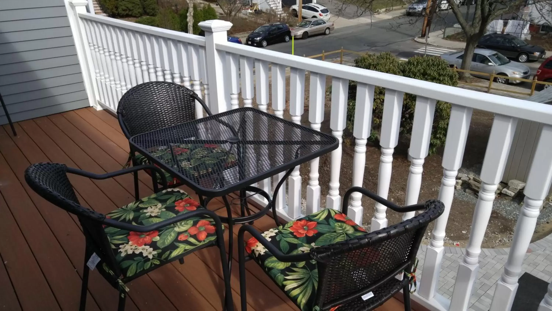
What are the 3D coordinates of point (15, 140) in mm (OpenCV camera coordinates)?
(-2572, -146, 3750)

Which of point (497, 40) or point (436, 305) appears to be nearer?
point (436, 305)

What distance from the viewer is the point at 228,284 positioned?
1579 mm

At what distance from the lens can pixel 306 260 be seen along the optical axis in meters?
1.08

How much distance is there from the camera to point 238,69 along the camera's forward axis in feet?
7.88

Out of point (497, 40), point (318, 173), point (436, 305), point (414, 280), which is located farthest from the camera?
point (497, 40)

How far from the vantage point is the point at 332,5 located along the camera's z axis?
33.1 meters

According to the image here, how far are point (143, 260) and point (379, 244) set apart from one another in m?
0.89

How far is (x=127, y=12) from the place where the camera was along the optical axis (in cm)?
2292

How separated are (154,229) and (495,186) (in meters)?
1.18

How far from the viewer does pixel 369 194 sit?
1504 millimetres

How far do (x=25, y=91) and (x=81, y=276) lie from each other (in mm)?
3058

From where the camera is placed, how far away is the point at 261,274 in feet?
6.54

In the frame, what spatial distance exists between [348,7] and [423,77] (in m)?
27.2

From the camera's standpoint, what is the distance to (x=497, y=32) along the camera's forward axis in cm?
2462

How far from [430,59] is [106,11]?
67.8 feet

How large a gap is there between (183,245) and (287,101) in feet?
37.1

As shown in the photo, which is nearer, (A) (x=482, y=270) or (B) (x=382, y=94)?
(A) (x=482, y=270)

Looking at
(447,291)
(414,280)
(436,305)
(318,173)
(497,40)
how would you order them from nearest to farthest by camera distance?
(414,280) < (436,305) < (318,173) < (447,291) < (497,40)

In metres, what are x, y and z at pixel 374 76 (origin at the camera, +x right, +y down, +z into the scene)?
(0.40, -0.32, 1.55)

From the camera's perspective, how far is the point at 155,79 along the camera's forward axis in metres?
3.26

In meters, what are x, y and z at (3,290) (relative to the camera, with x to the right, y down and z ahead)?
(-1.39, 0.69, 1.94)
